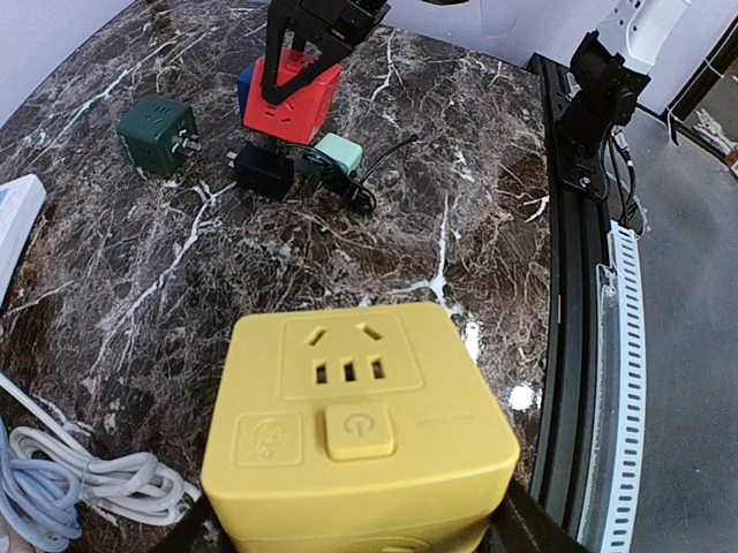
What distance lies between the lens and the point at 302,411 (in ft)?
0.24

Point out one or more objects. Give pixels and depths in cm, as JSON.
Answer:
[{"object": "mint plug", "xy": [336, 153], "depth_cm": 35.0}, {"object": "yellow socket cube", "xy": [359, 438], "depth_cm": 6.6}]

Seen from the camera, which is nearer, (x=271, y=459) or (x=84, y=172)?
(x=271, y=459)

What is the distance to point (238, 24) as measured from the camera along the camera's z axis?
0.48 m

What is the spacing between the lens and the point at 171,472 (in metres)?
0.20

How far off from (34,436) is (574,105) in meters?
0.63

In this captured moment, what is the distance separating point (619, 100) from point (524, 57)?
304 millimetres

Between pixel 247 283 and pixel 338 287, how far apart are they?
0.07 m

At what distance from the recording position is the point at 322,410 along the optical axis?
0.247 feet

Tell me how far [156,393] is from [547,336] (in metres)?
0.33

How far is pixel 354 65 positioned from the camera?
18.14 inches

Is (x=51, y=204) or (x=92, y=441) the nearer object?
(x=92, y=441)

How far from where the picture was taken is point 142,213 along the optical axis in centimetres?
32.8

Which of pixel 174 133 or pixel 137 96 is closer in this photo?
pixel 174 133

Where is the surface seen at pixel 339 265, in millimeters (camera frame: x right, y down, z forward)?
(-16, -11, 331)

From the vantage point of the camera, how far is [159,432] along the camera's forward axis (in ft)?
0.83

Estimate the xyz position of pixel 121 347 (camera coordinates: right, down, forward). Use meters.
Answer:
(-0.190, 0.055, 0.274)

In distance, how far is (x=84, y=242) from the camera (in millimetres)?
307
